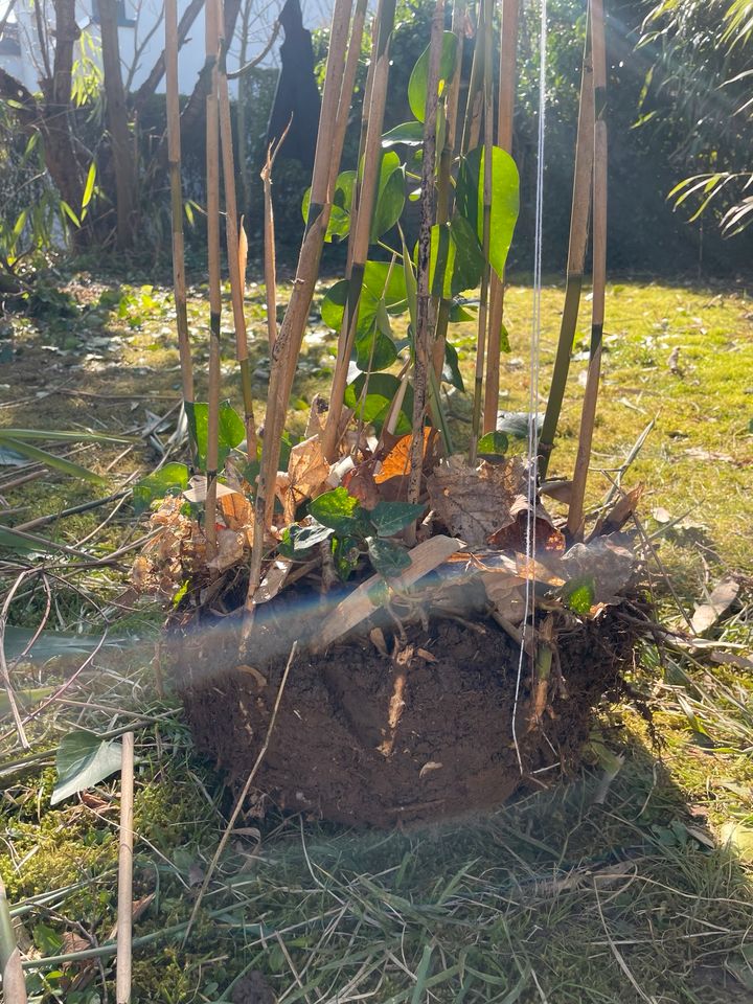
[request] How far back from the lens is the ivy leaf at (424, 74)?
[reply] Roughly 104.9 cm.
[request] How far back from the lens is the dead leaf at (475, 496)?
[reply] Roughly 107.9 cm.
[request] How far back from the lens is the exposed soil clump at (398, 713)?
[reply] Roughly 102.9 cm.
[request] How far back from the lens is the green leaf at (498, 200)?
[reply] Roughly 102.0 cm.
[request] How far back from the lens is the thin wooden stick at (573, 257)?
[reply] Roughly 103.6 cm.
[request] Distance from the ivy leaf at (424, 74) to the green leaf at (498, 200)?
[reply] Roughly 12.1 cm.
